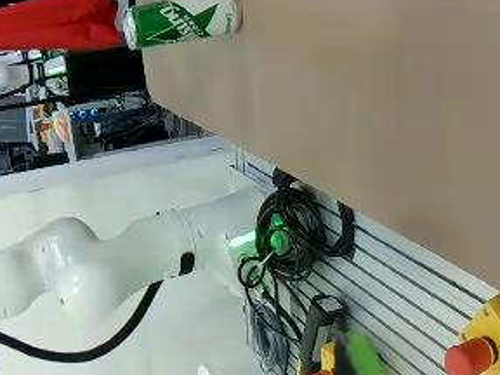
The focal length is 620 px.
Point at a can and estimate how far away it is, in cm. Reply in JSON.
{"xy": [200, 16], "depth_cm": 70.9}
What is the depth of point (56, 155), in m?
3.53
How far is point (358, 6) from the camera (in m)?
0.51
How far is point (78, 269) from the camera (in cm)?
97.1
